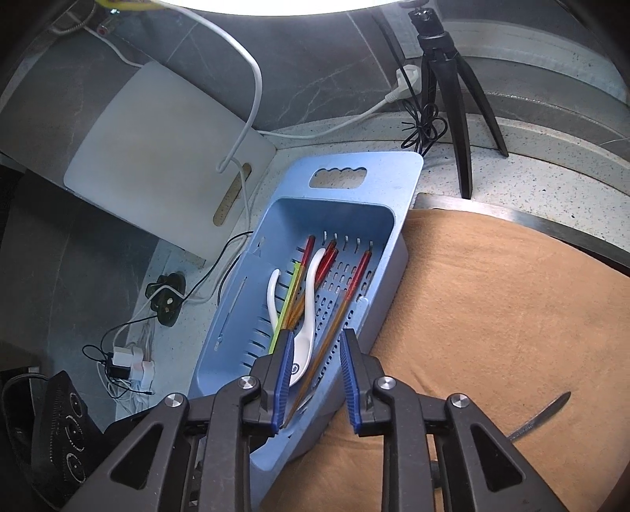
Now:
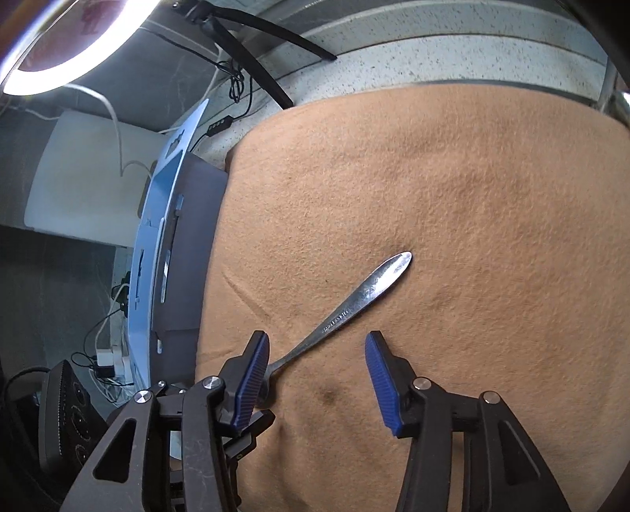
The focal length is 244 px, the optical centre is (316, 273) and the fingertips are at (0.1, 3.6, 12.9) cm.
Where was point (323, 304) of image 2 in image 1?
[516, 420]
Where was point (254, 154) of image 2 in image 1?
[467, 256]
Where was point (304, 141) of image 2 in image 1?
[526, 275]
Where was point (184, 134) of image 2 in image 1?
[367, 176]
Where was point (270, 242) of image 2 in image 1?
[484, 362]
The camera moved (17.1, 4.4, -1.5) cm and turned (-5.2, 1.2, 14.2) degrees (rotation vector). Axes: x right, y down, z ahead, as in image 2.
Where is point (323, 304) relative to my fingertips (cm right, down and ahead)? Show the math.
In image 1: (516, 420)
Lens distortion: too large to triangulate
Estimated depth ≈ 14.2 cm
Right of the camera = (x - centre x) * depth / focal length = (323 - 316) * 14.2 / 244 = 0.4 cm
Down from the camera = (y - centre y) * depth / focal length = (304 - 273) * 14.2 / 244 = 1.8 cm
Offset = (right, down, depth) - fingertips = (0.4, 1.8, 14.2) - (0.1, 3.6, 12.9) = (0.3, -1.8, 1.3) cm
Between the fingers? no
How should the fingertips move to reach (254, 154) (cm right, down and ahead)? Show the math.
In image 1: (467, 256)
Lens distortion: too large to triangulate
Estimated depth ≈ 19.5 cm
Right of the camera ≈ -5.6 cm
Down from the camera ≈ -10.6 cm
Offset = (right, down, depth) - fingertips = (-5.6, -10.6, 19.5) - (0.1, 3.6, 12.9) = (-5.7, -14.2, 6.6) cm
Between the fingers? no
